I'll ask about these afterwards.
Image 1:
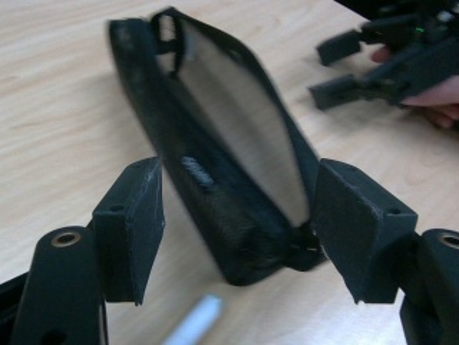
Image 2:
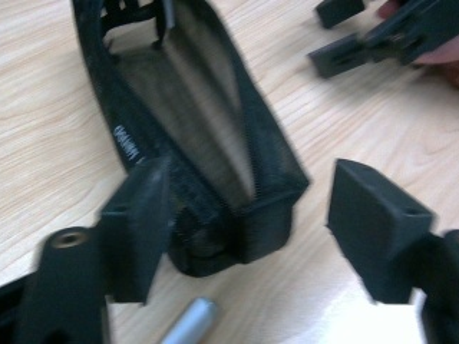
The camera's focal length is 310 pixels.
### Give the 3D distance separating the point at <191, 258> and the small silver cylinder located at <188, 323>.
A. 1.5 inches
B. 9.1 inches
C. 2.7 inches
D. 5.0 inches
A

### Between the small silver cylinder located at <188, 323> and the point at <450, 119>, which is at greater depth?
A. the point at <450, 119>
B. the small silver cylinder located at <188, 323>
A

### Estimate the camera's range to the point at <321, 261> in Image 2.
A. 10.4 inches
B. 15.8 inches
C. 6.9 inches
C

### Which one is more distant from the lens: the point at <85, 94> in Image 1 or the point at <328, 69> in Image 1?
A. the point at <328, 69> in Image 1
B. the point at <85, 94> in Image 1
A

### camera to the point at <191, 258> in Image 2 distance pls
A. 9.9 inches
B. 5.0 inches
B

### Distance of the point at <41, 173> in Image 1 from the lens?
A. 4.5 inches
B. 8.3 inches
B

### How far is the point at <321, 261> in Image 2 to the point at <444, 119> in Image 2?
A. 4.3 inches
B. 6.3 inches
B

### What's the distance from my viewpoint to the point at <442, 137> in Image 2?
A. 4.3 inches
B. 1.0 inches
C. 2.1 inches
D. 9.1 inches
D

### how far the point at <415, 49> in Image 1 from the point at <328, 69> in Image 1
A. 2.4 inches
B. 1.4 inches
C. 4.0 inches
C

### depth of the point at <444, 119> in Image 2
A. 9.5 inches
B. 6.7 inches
A

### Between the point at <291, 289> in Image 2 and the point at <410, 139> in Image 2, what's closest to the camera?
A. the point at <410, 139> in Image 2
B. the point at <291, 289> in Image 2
B

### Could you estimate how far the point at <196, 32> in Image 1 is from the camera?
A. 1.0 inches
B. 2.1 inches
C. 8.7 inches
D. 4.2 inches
C

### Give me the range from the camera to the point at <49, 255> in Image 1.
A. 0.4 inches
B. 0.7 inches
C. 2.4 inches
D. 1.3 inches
C

